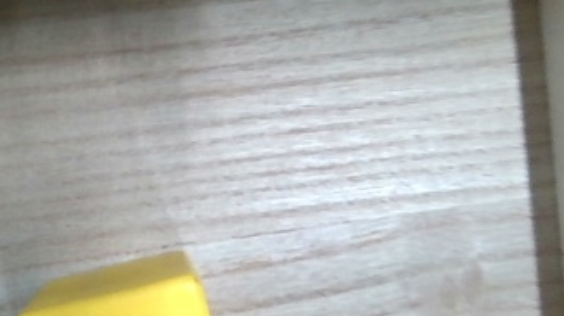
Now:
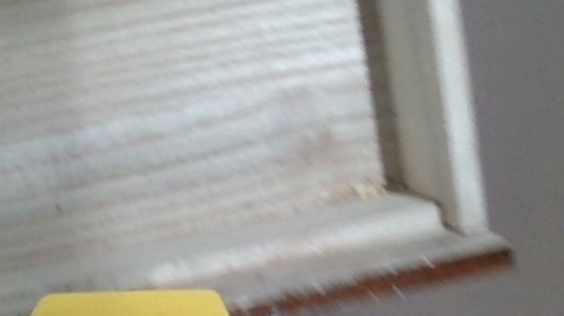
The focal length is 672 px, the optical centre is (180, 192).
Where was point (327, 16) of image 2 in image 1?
[486, 127]
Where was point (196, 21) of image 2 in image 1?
[323, 122]
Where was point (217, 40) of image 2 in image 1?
[348, 148]
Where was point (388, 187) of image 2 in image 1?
out of view
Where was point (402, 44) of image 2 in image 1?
out of view
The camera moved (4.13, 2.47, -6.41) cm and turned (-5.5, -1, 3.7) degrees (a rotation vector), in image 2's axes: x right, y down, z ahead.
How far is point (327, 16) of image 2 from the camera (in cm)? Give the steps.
Same point in image 1: (486, 127)
Lens distortion: small
Without the rotation = (486, 127) rotated by (5.5, 1, -3.7) degrees = (498, 40)
Disparity in x = 498 - 327 = 171 px
Pixels from centre = 498 - 180 = 318 px
Depth = (focal length · move right - pixels from centre · move ahead) / disparity = (672 · 4.13 - 318 · (-6.41)) / 171 = (2775.36 - (-2038.38)) / 171 = 4813.74 / 171 = 28.2 cm
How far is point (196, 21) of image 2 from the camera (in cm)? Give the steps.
Same point in image 1: (323, 122)
Lens distortion: small
Without the rotation = (323, 122) rotated by (5.5, 1, -3.7) degrees = (331, 46)
Disparity in x = 331 - 196 = 135 px
Pixels from centre = 331 - 180 = 151 px
Depth = (focal length · move right - pixels from centre · move ahead) / disparity = (672 · 4.13 - 151 · (-6.41)) / 135 = (2775.36 - (-967.91)) / 135 = 3743.27 / 135 = 27.7 cm
